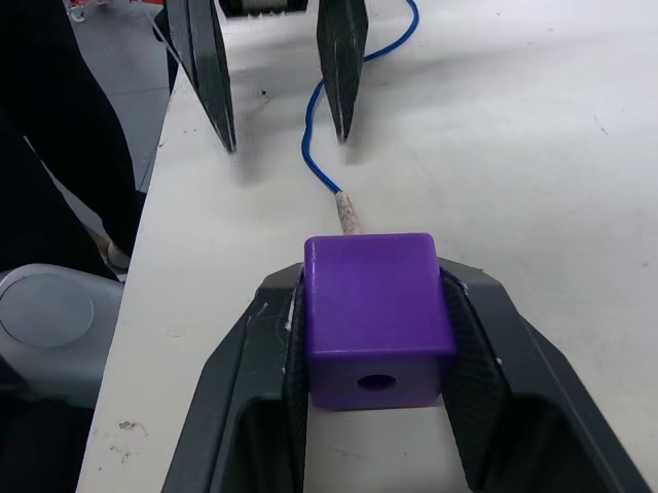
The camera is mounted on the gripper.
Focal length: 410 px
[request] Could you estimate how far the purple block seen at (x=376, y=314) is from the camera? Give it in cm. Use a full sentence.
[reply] The purple block seen at (x=376, y=314) sits 8 cm from the camera.
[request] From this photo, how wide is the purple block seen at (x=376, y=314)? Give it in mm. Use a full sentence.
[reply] A grasp on the purple block seen at (x=376, y=314) requires a jaw opening of about 26 mm.
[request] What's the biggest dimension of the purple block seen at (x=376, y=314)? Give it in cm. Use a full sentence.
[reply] Physically, the purple block seen at (x=376, y=314) is about 4 cm in length.
